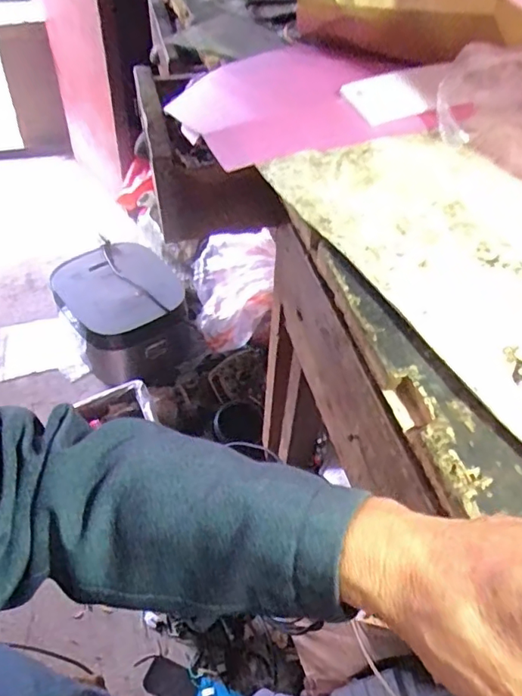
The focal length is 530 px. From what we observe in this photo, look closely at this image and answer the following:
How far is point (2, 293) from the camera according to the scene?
1406mm

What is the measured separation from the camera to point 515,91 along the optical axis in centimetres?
53.6

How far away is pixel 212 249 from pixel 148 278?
18.3 cm

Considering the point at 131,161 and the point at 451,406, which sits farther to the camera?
the point at 131,161

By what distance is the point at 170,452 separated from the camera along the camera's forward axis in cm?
29.1

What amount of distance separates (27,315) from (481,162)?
121.5cm

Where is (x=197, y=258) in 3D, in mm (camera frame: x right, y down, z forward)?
(-155, -220, 1311)

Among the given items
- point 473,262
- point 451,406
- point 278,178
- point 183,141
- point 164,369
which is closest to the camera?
point 451,406

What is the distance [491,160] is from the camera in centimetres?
50.0

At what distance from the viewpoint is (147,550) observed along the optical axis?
0.873 ft

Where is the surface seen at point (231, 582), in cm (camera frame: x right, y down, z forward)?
(-1.4, 11.1, 25.3)

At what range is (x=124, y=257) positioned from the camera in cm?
122.2

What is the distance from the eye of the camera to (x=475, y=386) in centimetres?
30.7

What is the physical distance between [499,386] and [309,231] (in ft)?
0.621

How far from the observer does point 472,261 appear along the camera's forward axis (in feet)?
1.295

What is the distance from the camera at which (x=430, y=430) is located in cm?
29.8

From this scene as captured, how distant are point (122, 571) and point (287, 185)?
12.55 inches

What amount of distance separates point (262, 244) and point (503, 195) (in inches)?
33.58

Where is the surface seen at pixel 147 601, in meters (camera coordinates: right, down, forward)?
(-0.060, 0.134, 0.281)

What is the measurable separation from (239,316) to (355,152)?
28.16 inches

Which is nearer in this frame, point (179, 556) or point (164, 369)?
point (179, 556)

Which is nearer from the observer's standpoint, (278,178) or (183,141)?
(278,178)

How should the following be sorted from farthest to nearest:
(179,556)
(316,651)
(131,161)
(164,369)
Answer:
(131,161)
(164,369)
(316,651)
(179,556)
